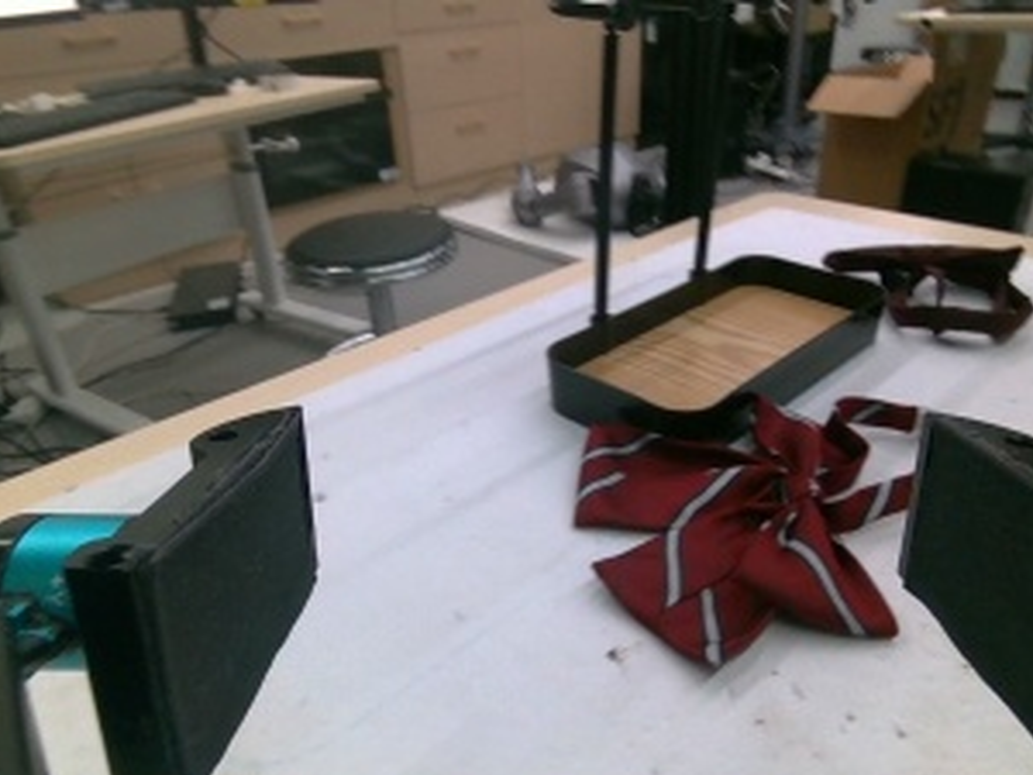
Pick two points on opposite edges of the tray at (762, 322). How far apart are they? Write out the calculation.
True span ≈ 19.0 cm
Edge pixels: (547, 357), (879, 314)
Span in the image = √((879 − 547)² + (357 − 314)²) = 335 px
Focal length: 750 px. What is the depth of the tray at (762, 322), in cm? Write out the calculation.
Distance from the camera = focal length × true span / span in the image = 750 × 19.0 / 335 = 42.5 cm
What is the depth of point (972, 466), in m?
0.086
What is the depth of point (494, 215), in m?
2.851
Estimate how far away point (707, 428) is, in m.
0.333
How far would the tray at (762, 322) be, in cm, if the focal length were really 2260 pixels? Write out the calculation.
Distance from the camera = focal length × true span / span in the image = 2260 × 19.0 / 335 = 128.2 cm
